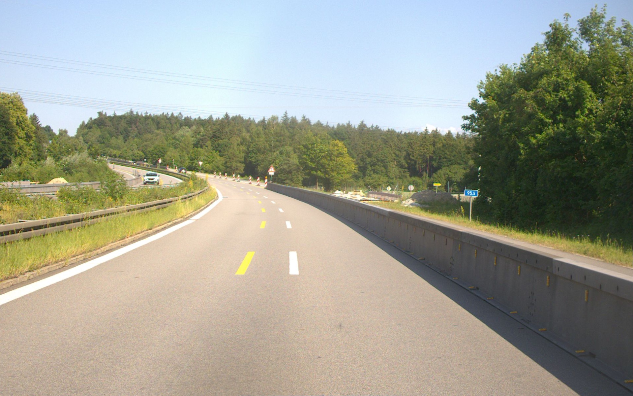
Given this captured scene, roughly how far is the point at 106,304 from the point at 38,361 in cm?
416

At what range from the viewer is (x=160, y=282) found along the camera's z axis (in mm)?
16495

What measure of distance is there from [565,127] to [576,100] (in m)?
1.68

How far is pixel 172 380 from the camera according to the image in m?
8.53

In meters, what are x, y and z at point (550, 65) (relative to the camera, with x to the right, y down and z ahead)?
(12.07, -6.49, 57.70)

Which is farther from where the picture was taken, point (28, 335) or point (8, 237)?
point (8, 237)

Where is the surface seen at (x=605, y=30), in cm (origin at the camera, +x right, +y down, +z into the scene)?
(1292, -721, 5012)

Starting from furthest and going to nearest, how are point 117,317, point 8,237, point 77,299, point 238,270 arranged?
point 238,270
point 8,237
point 77,299
point 117,317

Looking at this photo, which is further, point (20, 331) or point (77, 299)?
point (77, 299)

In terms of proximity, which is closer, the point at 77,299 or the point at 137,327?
the point at 137,327

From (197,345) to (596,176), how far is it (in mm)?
38474

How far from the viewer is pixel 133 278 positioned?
681 inches

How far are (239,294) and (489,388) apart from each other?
718 cm

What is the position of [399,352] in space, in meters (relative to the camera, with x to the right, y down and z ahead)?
(0.75, 1.39, 10.00)

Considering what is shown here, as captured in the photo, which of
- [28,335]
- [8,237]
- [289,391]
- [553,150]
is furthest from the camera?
[553,150]

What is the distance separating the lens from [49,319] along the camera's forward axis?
12210 millimetres

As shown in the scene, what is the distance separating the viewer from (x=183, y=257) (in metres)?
22.0

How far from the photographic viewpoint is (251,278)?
17.4 metres

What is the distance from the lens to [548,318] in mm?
11463

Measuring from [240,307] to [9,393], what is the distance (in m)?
5.62

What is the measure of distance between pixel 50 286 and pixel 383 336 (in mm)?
6557

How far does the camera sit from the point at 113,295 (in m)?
14.9

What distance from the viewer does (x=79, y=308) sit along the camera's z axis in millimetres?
13445
